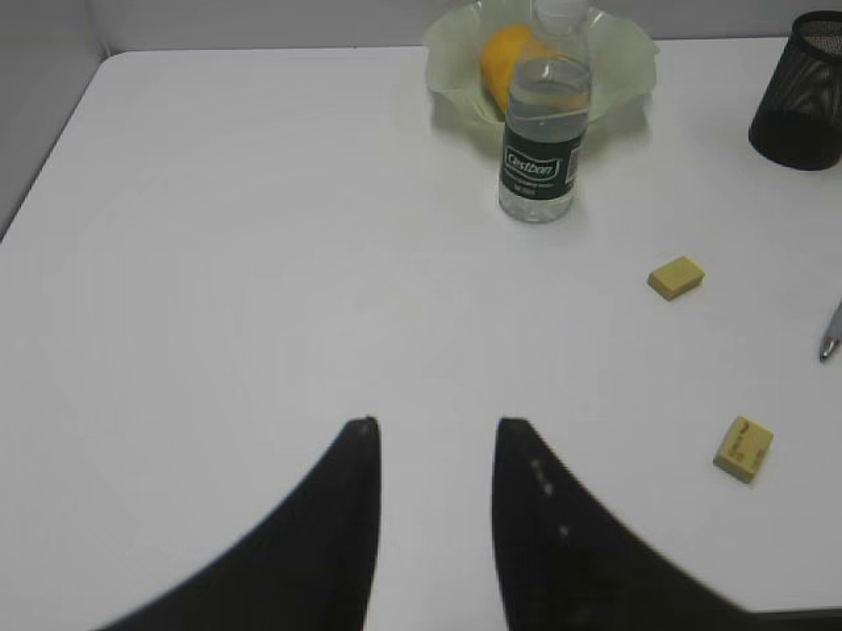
Moving the bottle toward the yellow eraser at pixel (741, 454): is that a move to the left or to the right in this view?
right
To move away from the bottle, should the gripper go up or down in the image?
down
With the bottle as the fixed target, is the yellow eraser moved down or up in the image?
up
